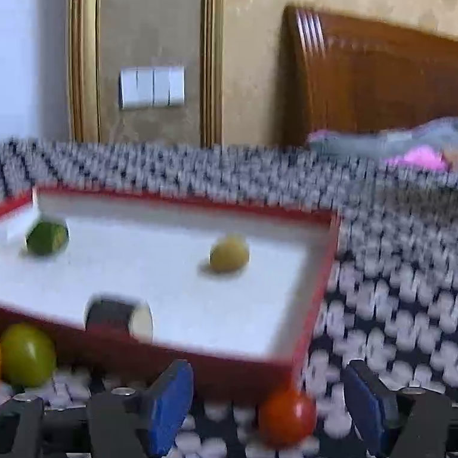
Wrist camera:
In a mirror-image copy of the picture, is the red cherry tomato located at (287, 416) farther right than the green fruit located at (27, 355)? No.
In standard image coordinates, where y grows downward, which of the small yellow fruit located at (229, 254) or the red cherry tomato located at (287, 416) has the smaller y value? The small yellow fruit.
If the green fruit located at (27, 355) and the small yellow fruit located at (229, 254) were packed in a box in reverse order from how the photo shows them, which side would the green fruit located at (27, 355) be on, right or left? Right.
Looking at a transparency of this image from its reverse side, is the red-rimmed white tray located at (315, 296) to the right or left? Left.
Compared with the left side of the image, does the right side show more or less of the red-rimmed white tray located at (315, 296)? More.
